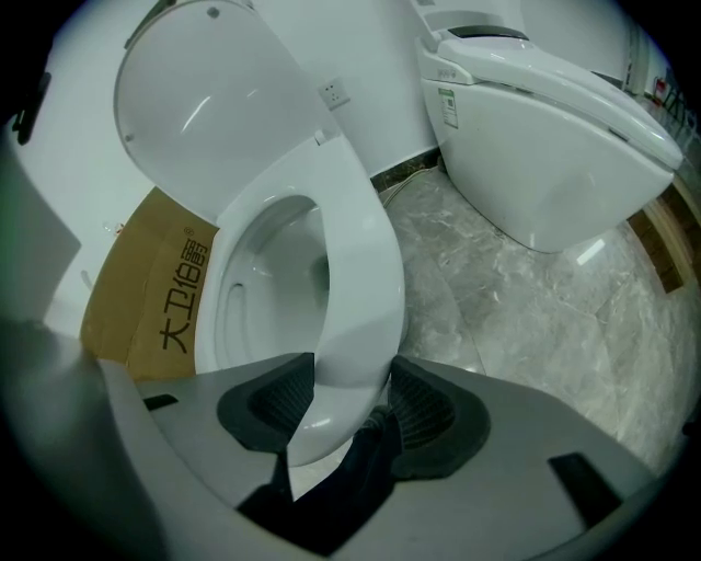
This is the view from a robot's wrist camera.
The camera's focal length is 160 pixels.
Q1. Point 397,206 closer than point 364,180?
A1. Nope

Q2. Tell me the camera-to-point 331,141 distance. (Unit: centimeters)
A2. 21.5

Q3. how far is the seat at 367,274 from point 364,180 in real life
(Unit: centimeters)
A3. 10.7

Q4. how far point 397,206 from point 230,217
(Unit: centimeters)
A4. 58.9

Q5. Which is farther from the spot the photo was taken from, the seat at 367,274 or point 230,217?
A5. point 230,217

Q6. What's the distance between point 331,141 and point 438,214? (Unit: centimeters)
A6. 48.4

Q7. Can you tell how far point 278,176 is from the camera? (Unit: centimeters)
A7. 24.5

